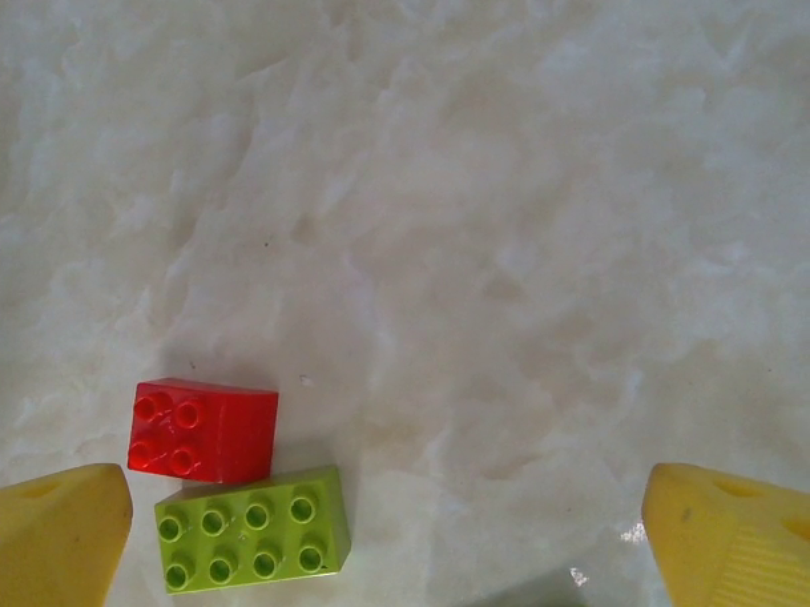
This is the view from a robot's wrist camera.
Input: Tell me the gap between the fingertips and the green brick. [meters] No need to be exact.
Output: The gap between the jaw tips and the green brick is about 0.10 meters.
